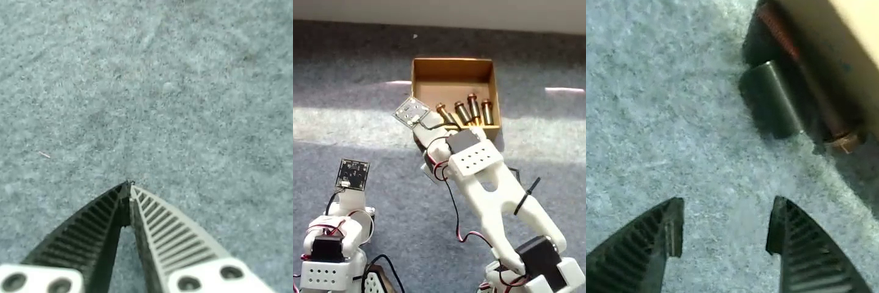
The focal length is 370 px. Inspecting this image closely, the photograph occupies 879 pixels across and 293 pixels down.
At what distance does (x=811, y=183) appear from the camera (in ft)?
0.608

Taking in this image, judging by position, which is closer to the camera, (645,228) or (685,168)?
(645,228)

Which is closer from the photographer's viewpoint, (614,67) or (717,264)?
(614,67)

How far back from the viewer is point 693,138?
174 mm

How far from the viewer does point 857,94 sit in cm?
16.1

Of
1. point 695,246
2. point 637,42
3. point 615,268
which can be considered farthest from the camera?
point 695,246

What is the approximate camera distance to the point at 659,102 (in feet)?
0.552

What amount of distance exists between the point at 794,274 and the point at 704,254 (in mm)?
101

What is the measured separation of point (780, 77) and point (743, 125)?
30mm

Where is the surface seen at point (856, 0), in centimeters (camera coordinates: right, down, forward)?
(5.5, -6.5, 16.8)

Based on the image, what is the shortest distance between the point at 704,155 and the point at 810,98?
0.181 feet

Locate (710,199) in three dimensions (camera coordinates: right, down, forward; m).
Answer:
(-0.011, 0.026, 0.180)

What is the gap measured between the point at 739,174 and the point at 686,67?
57mm

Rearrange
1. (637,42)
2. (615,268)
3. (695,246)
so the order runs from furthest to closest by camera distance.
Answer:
(695,246) > (637,42) > (615,268)

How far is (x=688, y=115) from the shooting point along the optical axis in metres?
0.171

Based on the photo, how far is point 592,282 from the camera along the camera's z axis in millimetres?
85

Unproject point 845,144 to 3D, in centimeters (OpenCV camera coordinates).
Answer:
(5.0, -0.1, 16.7)

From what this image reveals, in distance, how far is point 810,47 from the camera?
0.539 ft

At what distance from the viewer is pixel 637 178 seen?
174mm

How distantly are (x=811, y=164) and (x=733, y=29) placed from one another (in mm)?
74

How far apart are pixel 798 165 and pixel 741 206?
0.111ft

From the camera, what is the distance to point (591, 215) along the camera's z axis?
0.174 metres

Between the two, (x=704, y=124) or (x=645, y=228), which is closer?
(x=645, y=228)
